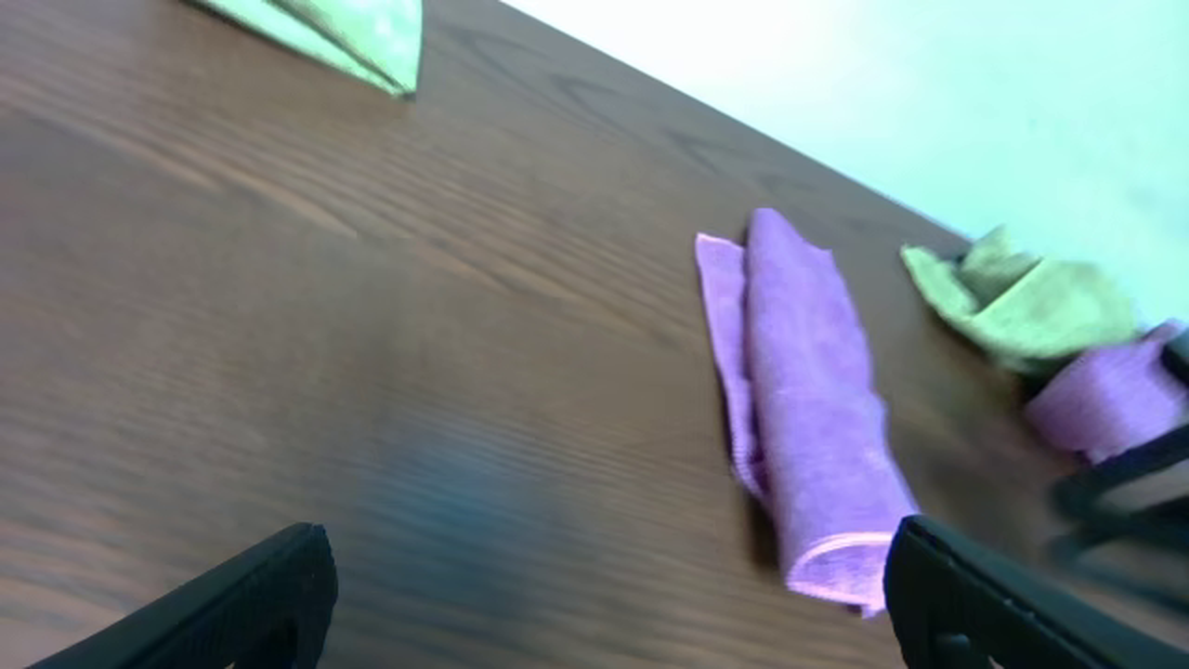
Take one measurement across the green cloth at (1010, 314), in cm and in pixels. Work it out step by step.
Actual span ≈ 9.7 cm
Endpoints: (994, 355), (1033, 257)
Span in the image = sqrt((1033 - 994)^2 + (355 - 257)^2) = 105 px
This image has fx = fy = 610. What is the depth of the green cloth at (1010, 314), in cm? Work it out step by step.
Distance = focal length * actual span / span in the image = 610 * 9.7 / 105 = 56.4 cm
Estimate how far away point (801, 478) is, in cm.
27.3
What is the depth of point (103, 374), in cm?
20.3
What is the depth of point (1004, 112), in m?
0.650
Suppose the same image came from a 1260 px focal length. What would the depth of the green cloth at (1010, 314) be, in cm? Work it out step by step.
Distance = focal length * actual span / span in the image = 1260 * 9.7 / 105 = 116.4 cm
